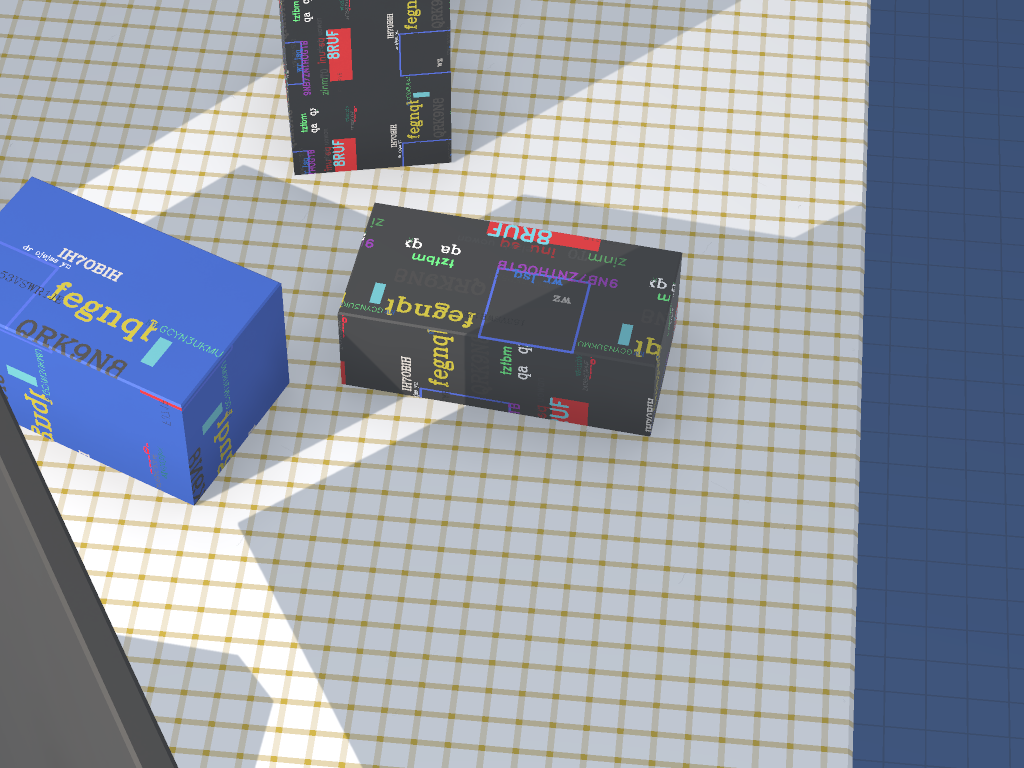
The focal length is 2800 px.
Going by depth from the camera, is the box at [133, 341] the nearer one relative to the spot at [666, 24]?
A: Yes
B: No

A

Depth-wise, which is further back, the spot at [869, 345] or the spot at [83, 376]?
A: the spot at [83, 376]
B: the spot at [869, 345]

B

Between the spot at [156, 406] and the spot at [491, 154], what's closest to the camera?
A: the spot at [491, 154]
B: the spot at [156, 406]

B

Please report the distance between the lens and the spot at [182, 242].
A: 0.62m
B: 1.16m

B

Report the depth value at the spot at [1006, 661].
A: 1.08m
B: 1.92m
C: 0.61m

B

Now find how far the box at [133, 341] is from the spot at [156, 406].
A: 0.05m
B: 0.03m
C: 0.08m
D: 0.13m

B

